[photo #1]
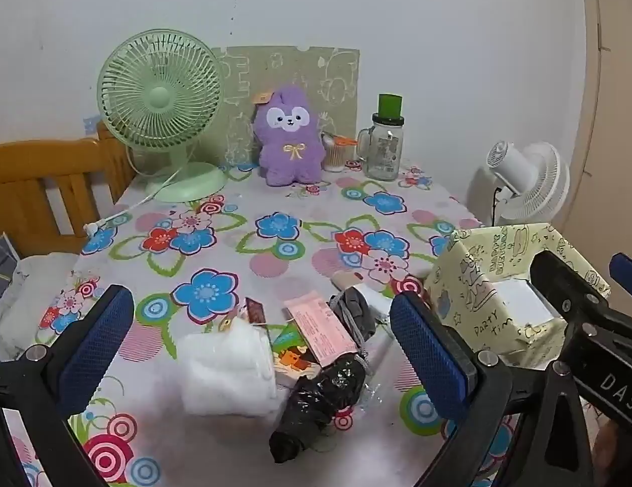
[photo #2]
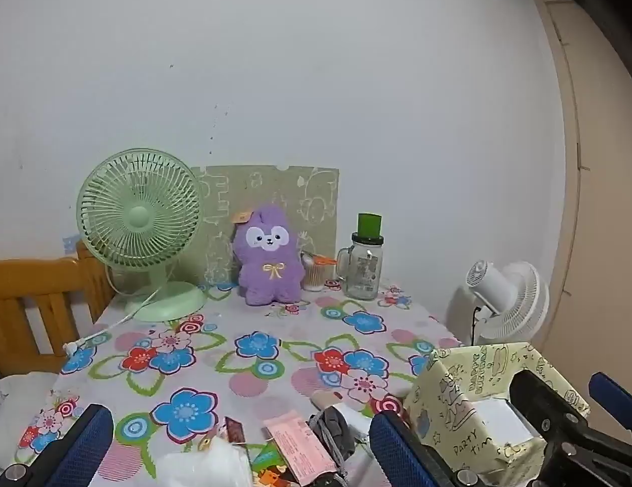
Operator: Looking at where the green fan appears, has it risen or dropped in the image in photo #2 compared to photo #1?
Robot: dropped
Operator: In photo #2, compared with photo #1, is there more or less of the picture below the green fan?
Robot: less
